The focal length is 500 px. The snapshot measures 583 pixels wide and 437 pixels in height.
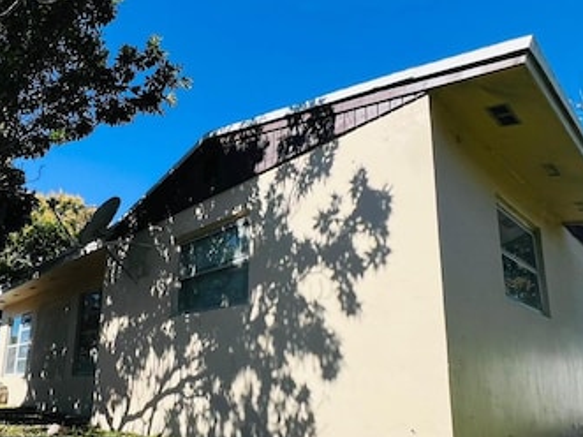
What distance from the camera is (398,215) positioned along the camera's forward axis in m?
5.64

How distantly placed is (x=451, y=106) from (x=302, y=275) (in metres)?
2.52

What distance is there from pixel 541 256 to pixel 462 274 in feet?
11.8

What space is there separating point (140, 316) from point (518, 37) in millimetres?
6672

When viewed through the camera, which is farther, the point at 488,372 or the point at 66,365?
the point at 66,365

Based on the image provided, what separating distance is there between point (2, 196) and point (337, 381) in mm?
8731

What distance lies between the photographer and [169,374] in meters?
7.51

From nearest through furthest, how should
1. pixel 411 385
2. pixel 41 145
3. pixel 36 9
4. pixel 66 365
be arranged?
pixel 411 385
pixel 36 9
pixel 41 145
pixel 66 365

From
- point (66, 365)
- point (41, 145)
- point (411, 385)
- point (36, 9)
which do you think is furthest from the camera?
point (66, 365)

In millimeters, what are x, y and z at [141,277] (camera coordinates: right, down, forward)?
(-2760, 1092, 8776)

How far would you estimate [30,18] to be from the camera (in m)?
7.41

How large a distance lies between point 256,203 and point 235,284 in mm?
1186

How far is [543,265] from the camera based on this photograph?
8474 mm

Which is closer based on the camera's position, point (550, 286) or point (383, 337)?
point (383, 337)

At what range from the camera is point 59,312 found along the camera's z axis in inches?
486

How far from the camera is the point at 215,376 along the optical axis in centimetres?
677

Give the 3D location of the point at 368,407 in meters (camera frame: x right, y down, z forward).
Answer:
(0.80, 2.00, 5.14)

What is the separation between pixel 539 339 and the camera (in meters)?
7.36

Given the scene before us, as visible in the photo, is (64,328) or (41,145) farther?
(64,328)

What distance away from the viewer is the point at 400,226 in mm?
5580

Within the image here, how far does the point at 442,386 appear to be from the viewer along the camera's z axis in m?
4.72

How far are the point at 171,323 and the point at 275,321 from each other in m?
2.30

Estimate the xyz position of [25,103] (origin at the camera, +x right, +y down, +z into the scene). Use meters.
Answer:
(-4.57, -1.95, 8.36)
